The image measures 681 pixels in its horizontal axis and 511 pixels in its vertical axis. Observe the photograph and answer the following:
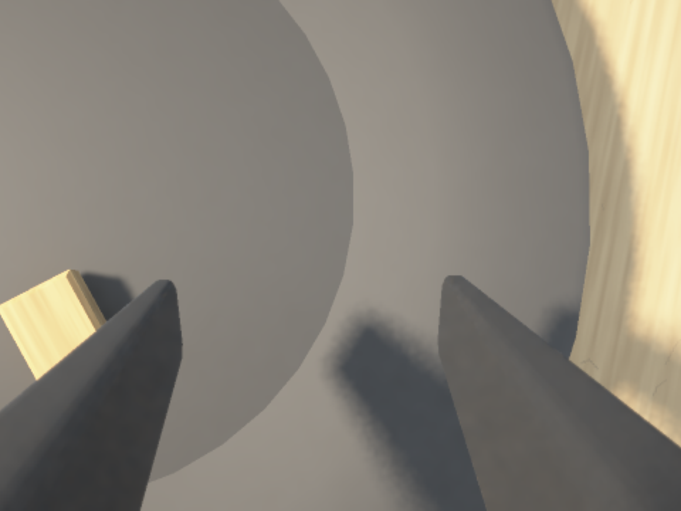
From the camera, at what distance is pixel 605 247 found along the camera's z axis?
0.18 metres

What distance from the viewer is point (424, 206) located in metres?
0.16

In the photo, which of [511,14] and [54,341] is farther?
[511,14]

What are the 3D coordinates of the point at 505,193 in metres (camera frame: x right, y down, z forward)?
(0.042, -0.016, 0.157)

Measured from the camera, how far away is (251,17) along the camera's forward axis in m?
0.16

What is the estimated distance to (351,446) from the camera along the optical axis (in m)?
0.15

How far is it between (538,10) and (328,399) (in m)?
0.11

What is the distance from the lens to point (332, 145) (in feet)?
0.53

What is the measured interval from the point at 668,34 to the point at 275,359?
0.15 metres

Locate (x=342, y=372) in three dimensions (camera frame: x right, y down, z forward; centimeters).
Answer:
(0.0, 3.0, 15.6)

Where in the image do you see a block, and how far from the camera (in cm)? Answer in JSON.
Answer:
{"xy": [51, 320], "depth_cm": 13.6}

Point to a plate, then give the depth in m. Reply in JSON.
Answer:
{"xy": [227, 196], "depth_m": 0.156}

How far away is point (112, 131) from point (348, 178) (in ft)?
0.20

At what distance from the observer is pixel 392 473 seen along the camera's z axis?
149 millimetres

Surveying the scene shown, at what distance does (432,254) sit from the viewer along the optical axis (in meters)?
0.16

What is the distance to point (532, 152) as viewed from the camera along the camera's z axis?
156 millimetres
